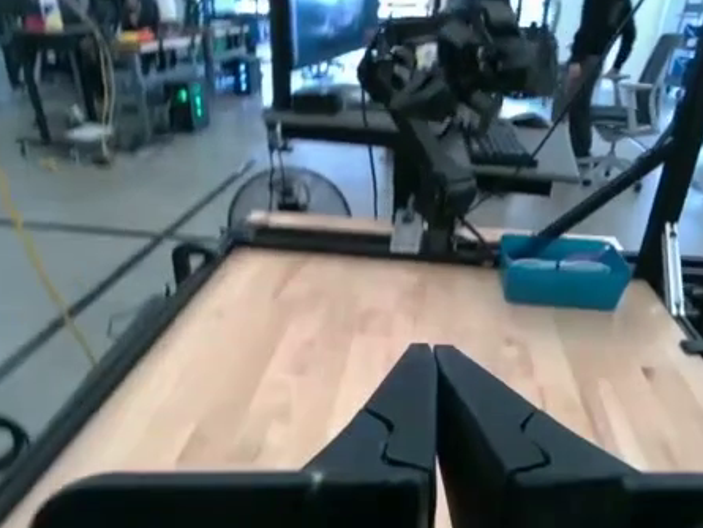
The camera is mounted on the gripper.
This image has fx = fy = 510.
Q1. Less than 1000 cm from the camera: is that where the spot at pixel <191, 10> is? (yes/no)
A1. yes

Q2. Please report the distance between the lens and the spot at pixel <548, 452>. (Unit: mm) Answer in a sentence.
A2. The spot at pixel <548, 452> sits 60 mm from the camera.

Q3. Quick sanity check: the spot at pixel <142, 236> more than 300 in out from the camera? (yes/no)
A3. no

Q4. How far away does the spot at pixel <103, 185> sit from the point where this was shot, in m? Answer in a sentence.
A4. From where the picture was taken, the spot at pixel <103, 185> is about 3.871 m away.

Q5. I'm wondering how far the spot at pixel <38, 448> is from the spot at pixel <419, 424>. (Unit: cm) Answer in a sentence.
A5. The Euclidean distance from the spot at pixel <419, 424> to the spot at pixel <38, 448> measures 56.1 cm.

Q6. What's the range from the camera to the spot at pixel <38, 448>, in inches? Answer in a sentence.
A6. Relative to the camera, the spot at pixel <38, 448> sits at a depth of 20.0 in.

